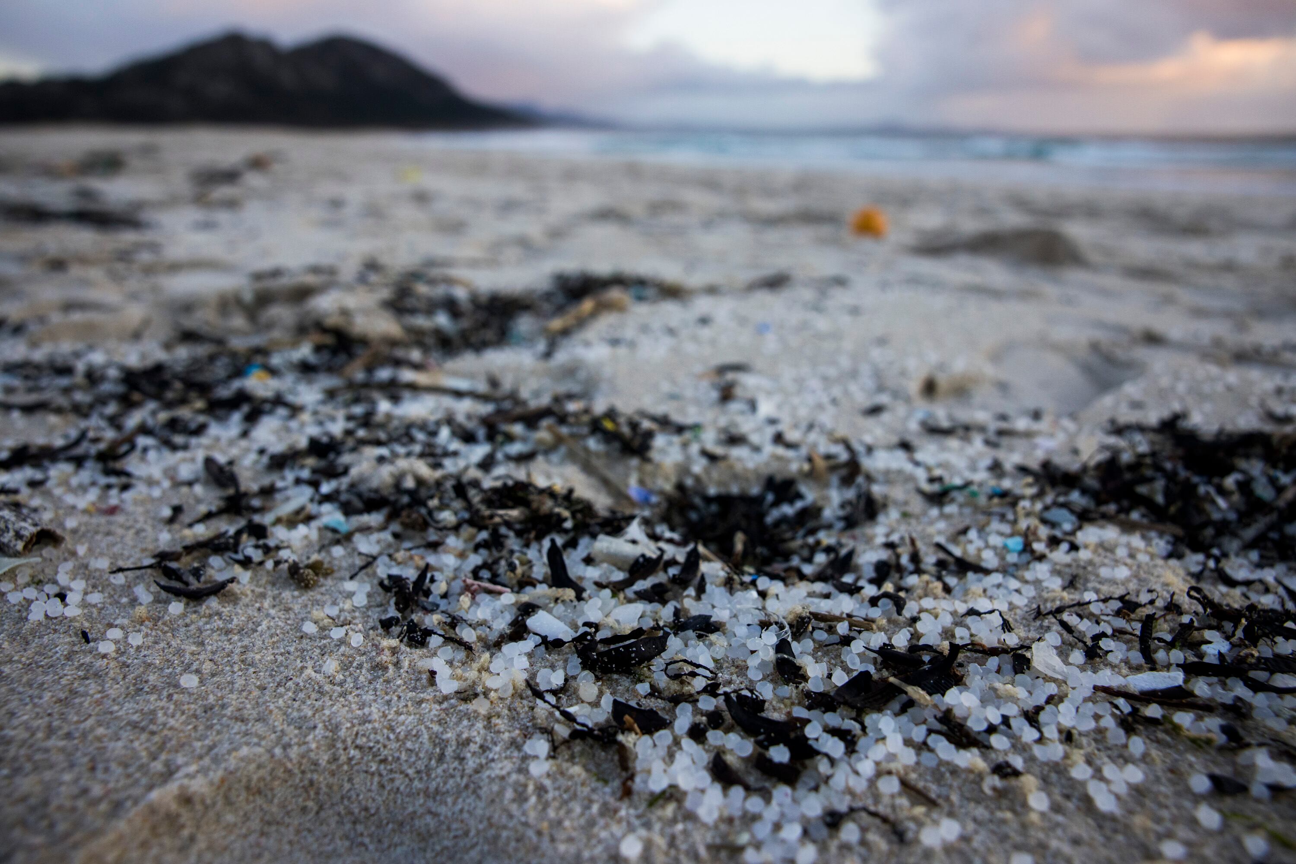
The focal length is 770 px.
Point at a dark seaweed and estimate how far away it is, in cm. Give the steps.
Pixel: (621, 654)
Edge pixels: (581, 661), (665, 647)
Size in pixels = sqrt((665 - 581)^2 + (661 - 647)^2) = 85 px
Actual size ≈ 2.1 cm
Distance = focal length * actual size / size in pixels = 770 * 2.1 / 85 = 19.0 cm
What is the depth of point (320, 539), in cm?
21.8
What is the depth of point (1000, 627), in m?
0.194
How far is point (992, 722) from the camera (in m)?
0.174
